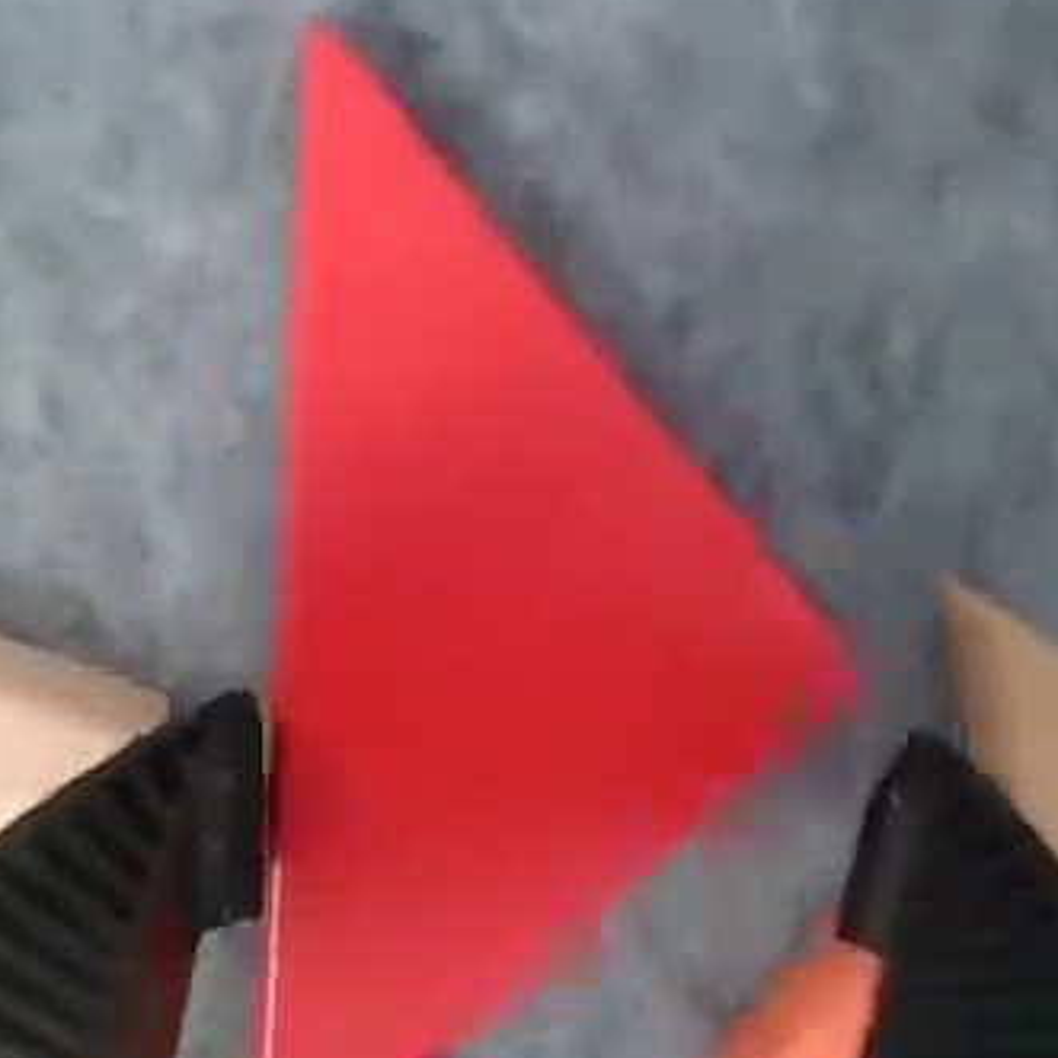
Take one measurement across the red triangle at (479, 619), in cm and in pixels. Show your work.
Physical size ~ 4.5 cm
Opposite edges: (275, 612), (834, 632)
Size in pixels = sqrt((834 - 275)**2 + (632 - 612)**2) = 559 px
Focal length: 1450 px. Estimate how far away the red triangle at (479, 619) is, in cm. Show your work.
Distance = focal length * physical size / size in pixels = 1450 * 4.5 / 559 = 11.7 cm
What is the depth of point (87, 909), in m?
0.097
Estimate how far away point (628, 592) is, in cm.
11.5
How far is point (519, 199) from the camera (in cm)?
11.6
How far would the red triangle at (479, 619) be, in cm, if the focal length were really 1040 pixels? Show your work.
Distance = focal length * physical size / size in pixels = 1040 * 4.5 / 559 = 8.4 cm
